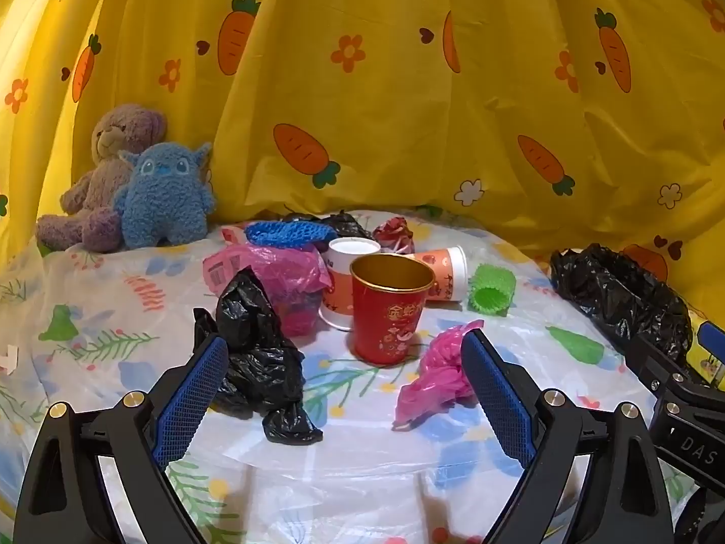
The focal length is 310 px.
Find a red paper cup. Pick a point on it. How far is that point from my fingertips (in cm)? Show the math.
Where the fingertips would meet: at (343, 333), depth: about 13.1 cm
Red paper cup: at (394, 299), depth: about 22.8 cm
Forward = object depth - fingertip depth = 22.8 - 13.1 = 9.7 cm
Right of the fingertips: about 3.8 cm
Down from the fingertips: about 0.0 cm
Total distance = sqrt(forward^2 + right^2 + down^2) = sqrt(9.7^2 + 3.8^2 + 0.0^2) = 10.4 cm
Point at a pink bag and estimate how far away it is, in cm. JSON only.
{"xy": [442, 381], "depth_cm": 18.2}
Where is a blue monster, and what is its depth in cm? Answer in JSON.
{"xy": [164, 201], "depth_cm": 46.5}
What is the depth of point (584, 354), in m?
0.251
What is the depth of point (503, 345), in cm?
28.3
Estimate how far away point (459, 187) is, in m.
0.575
